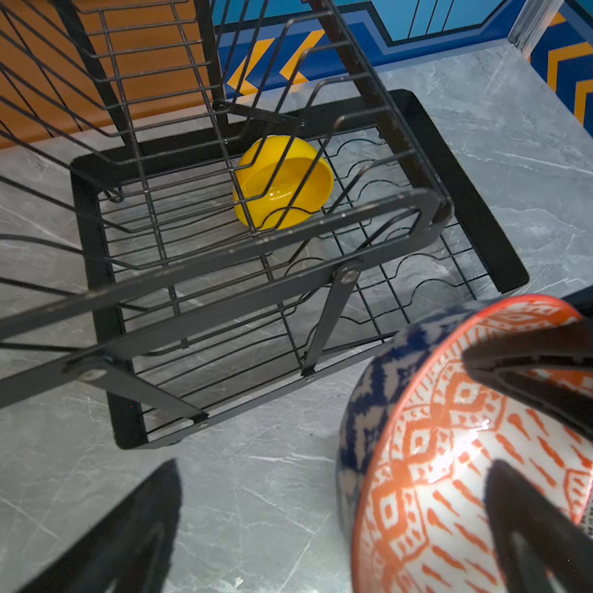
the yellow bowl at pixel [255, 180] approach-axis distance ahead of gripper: 26.8 cm.
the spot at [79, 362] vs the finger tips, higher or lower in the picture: Higher.
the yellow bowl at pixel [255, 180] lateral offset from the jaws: 7.2 cm to the left.
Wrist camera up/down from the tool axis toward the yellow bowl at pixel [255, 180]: Up.
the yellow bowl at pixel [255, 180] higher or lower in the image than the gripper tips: Higher.
